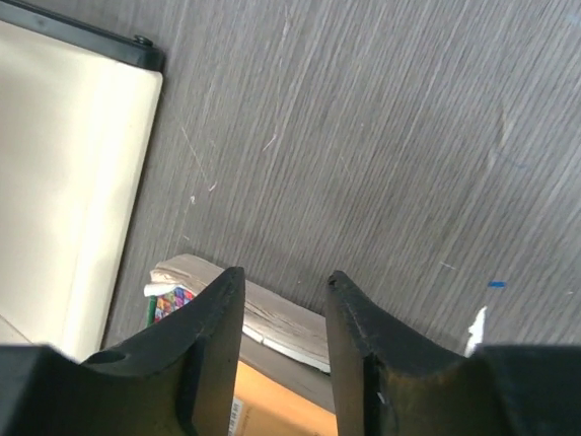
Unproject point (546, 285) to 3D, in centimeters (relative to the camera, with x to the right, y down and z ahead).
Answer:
(11.2, 3.0, 19.0)

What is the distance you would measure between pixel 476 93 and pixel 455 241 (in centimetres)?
6.8

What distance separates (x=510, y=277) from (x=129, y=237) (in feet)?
0.786

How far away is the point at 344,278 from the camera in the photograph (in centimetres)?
13.4

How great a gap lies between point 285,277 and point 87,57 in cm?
17.9

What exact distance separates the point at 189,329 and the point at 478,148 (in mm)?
159

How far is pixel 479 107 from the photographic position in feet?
0.640

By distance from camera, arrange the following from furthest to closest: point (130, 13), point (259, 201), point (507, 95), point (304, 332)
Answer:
1. point (130, 13)
2. point (259, 201)
3. point (304, 332)
4. point (507, 95)

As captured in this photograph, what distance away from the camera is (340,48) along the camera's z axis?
221 millimetres

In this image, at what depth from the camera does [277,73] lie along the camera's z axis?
239 millimetres

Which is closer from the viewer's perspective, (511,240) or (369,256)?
(511,240)

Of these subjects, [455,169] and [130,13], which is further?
[130,13]

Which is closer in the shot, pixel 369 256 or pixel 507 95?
pixel 507 95

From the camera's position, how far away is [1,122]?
0.316m

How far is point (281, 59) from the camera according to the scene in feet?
0.778

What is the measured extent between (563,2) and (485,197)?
3.28 inches

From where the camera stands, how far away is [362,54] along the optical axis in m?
0.216

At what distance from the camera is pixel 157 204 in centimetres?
29.1

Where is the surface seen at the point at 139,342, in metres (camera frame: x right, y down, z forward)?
(-0.029, 0.024, 0.084)

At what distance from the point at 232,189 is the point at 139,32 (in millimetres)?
119

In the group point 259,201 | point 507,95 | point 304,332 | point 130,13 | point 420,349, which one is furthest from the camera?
point 130,13

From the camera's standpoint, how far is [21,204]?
31.8 cm

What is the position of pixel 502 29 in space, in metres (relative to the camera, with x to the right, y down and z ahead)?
(0.091, -0.080, 0.187)
